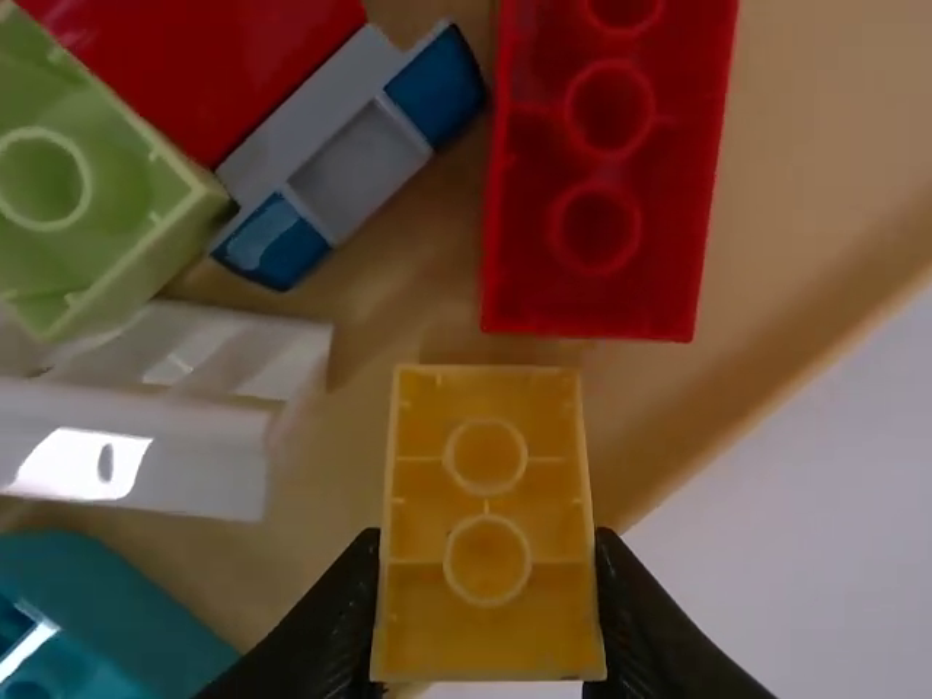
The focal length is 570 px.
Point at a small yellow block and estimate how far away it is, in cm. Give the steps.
Pixel: (487, 586)
Edge pixels: (385, 523), (591, 523)
Apparent size = 591 - 385 = 206 px
Physical size ≈ 3.1 cm
Depth = focal length × physical size / apparent size = 570 × 3.1 / 206 = 8.6 cm
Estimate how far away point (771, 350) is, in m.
0.110
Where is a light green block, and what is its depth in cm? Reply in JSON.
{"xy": [105, 210], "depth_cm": 7.7}
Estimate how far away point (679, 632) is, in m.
0.061
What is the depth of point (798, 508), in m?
0.121
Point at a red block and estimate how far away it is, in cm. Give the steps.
Pixel: (613, 86)
Edge pixels: (492, 156), (714, 173)
Apparent size = √((714 - 492)² + (173 - 156)²) = 223 px
Physical size ≈ 3.2 cm
Depth = focal length × physical size / apparent size = 570 × 3.2 / 223 = 8.2 cm
